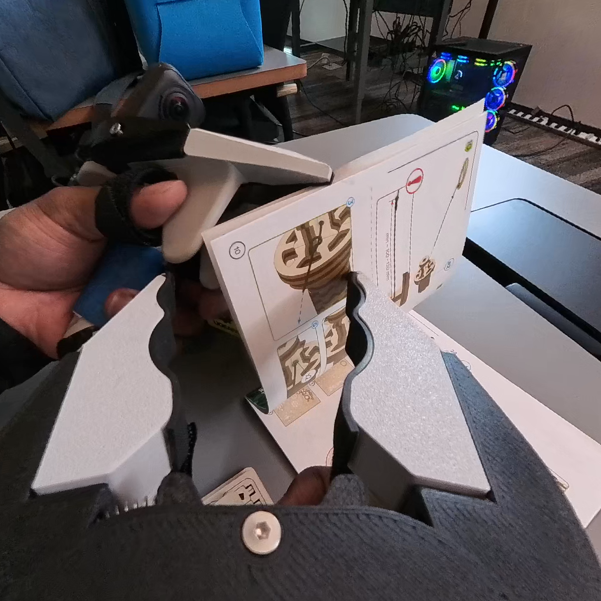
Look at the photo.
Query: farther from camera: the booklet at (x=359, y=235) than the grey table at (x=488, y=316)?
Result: no
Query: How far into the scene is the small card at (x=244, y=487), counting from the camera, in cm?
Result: about 17.4cm
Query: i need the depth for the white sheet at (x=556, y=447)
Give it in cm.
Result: about 19.7cm
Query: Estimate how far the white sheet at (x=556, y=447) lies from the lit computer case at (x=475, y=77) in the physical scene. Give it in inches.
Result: about 95.0in
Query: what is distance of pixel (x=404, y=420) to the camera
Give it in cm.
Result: about 7.6cm
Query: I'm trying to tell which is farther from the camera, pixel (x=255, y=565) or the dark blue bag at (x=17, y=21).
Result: the dark blue bag at (x=17, y=21)
